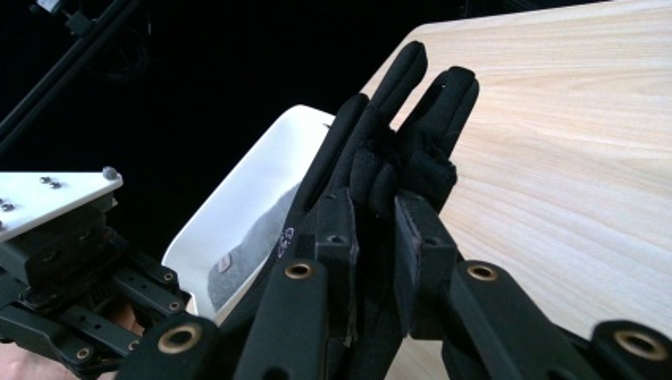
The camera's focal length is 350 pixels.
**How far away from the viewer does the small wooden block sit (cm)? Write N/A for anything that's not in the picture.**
N/A

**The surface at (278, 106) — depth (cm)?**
Approximately 108.3 cm.

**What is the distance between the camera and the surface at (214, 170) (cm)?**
Approximately 107.3 cm.

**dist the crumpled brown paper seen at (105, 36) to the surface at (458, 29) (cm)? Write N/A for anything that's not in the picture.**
N/A

